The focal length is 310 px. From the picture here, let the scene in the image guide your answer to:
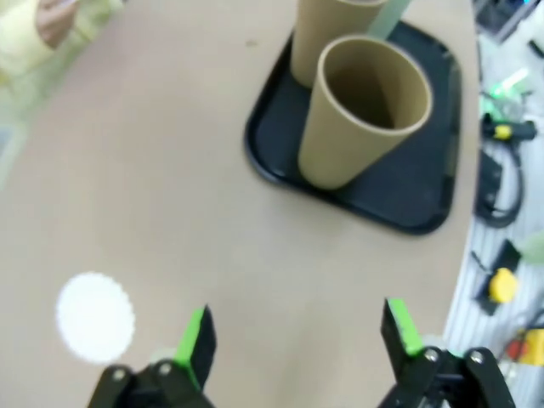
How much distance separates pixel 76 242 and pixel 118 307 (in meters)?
0.090

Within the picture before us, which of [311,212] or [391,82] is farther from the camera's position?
[311,212]

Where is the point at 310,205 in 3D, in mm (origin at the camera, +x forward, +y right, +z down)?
(336, 42, -4)

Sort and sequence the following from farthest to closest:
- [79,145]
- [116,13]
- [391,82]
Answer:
[116,13], [79,145], [391,82]

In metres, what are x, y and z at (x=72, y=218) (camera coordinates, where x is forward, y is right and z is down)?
(0.310, -0.231, 0.011)

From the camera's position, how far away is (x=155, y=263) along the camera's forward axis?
12.12 inches

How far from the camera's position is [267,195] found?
33.5cm

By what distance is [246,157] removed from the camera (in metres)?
0.342

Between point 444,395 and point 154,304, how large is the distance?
0.284 metres

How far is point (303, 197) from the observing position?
1.107 feet

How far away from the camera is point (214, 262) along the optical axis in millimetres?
313

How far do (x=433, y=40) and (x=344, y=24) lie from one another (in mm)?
281

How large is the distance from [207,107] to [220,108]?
0.016m

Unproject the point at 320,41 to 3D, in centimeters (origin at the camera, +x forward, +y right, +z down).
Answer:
(27.9, 5.0, -16.8)

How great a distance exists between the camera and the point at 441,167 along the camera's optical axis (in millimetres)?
361

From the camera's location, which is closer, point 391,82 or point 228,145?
point 391,82

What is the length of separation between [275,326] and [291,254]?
0.253 ft

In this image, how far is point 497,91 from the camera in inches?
22.98

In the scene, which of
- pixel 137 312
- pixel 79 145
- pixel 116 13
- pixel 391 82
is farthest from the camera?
pixel 116 13

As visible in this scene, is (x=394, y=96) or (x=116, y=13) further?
(x=116, y=13)

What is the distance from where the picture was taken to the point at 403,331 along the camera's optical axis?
0.333 ft

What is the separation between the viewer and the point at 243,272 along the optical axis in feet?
1.029
